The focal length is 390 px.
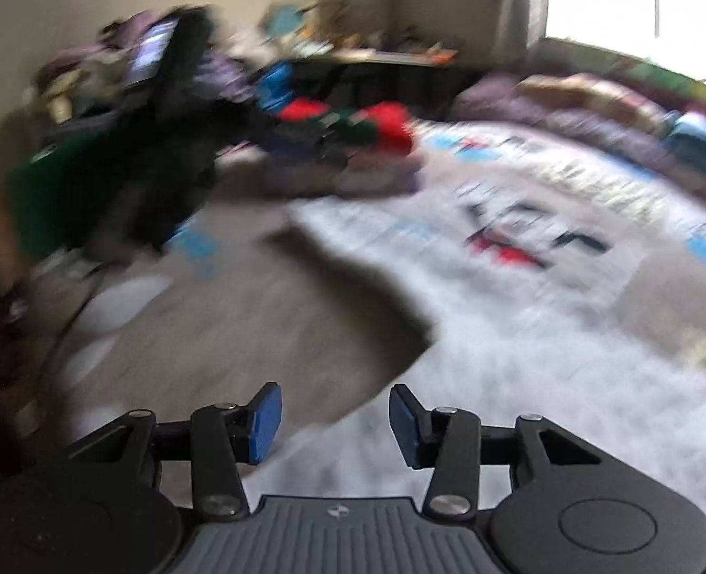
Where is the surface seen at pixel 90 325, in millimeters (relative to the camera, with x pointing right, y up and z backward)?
(-211, -30, -261)

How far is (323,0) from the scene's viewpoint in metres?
1.542

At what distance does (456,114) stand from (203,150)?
141.6cm

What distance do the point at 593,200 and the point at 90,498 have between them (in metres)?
0.727

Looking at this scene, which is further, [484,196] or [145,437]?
[484,196]

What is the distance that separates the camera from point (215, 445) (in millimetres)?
72

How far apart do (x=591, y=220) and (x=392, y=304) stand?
0.387m

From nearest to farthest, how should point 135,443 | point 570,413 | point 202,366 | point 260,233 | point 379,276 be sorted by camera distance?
point 135,443 < point 570,413 < point 202,366 < point 379,276 < point 260,233

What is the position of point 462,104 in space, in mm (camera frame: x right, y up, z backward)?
(436, 719, -1376)

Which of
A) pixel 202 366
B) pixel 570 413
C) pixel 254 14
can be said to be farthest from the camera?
pixel 254 14

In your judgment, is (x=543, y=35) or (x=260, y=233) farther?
(x=543, y=35)

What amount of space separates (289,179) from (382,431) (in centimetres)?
36.8

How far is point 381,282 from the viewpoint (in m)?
0.313

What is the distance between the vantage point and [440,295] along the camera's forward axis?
291mm

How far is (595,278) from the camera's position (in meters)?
0.343

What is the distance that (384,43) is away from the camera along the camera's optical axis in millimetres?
1715

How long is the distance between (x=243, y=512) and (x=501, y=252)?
36.9 centimetres

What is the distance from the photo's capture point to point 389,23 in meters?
1.820

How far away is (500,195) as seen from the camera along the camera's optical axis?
0.534 metres

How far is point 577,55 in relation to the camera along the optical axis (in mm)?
1221

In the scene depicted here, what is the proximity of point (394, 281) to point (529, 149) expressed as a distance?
2.549 ft

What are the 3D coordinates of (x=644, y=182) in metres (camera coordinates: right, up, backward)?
(0.760, 0.276, -0.774)

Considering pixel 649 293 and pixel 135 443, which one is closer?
pixel 135 443
